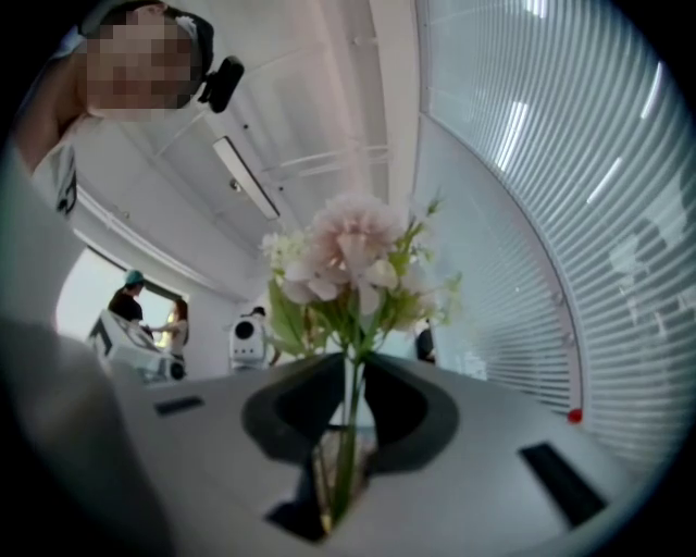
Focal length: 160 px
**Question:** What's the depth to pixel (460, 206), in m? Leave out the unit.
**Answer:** 0.64

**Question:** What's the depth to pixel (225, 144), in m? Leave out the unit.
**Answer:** 1.12

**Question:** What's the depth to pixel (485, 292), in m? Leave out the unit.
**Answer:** 0.54

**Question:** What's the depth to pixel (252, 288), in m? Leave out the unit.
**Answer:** 3.04

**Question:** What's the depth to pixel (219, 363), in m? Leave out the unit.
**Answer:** 2.21

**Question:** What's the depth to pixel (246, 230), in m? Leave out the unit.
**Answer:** 2.97

